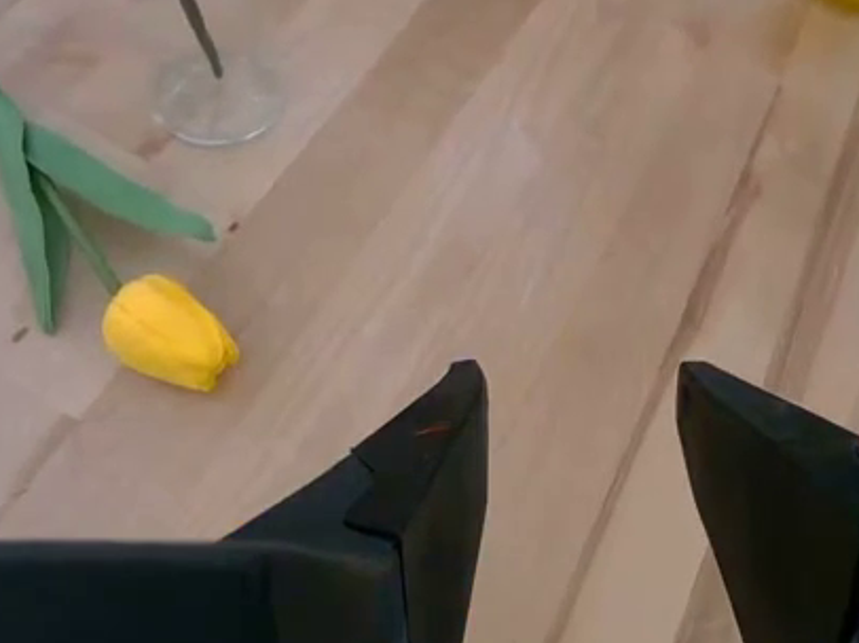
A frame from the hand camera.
* **the yellow bud lateral offset from jaws:** Left by 13.0 cm.
* **tool tip to the yellow bud along axis:** 11.7 cm.
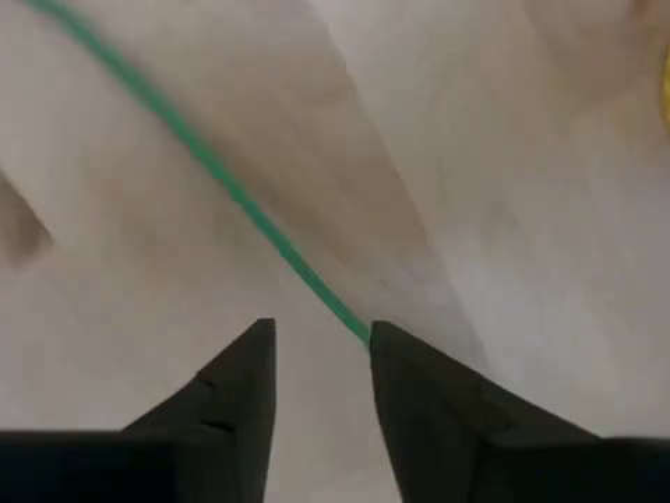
* **the thin green stem seen at column 210, row 166 lateral offset from jaws:** Left by 3.0 cm.
* **tool tip to the thin green stem seen at column 210, row 166 along axis:** 2.5 cm.
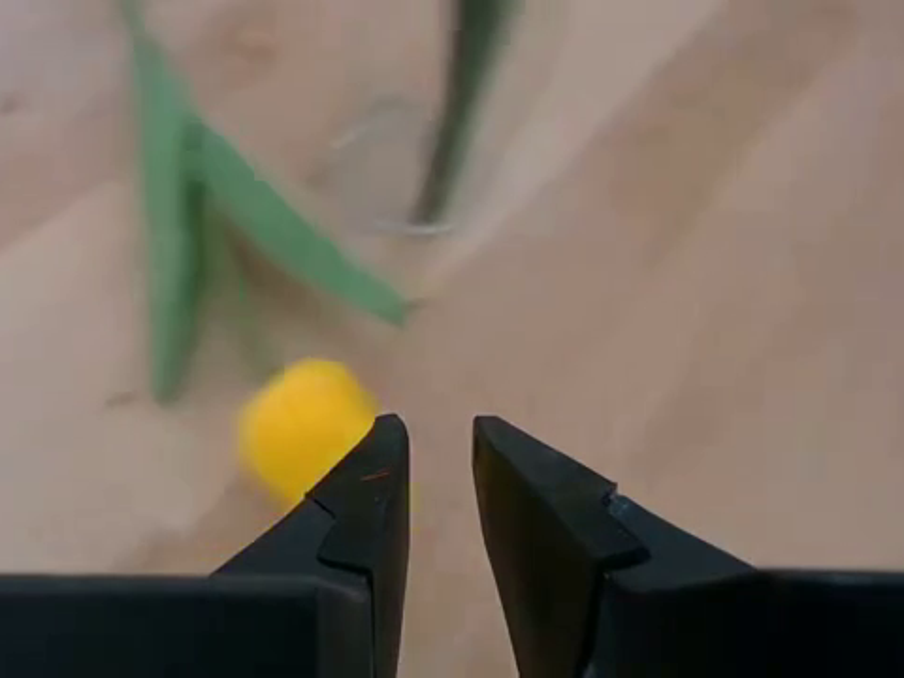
* **the single yellow bud lateral offset from jaws:** Left by 2.7 cm.
* **tool tip to the single yellow bud along axis:** 2.8 cm.
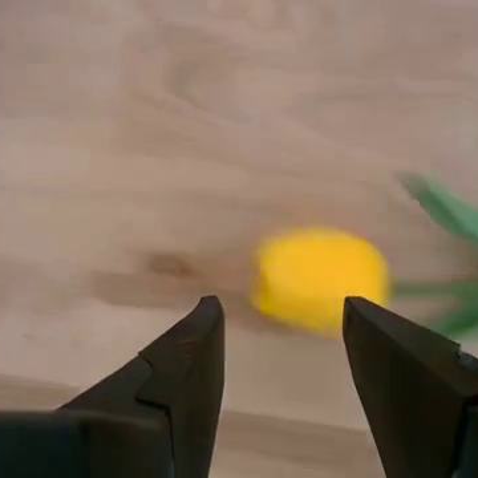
* **the yellow bud seen at column 320, row 276 lateral offset from jaws:** Right by 1.5 cm.
* **tool tip to the yellow bud seen at column 320, row 276 along axis:** 2.8 cm.
